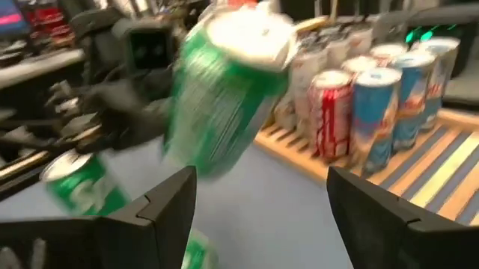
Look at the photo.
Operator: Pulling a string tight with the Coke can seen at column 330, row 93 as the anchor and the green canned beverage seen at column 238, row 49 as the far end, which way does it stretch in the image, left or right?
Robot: left
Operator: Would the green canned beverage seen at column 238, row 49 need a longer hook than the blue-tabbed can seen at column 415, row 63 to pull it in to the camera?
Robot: no
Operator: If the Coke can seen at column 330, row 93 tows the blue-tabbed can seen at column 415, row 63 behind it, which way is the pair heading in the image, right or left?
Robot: left
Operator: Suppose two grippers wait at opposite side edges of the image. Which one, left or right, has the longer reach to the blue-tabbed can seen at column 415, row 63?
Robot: left
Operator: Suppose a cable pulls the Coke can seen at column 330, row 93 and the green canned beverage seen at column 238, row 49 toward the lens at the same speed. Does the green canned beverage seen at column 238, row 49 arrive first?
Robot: yes
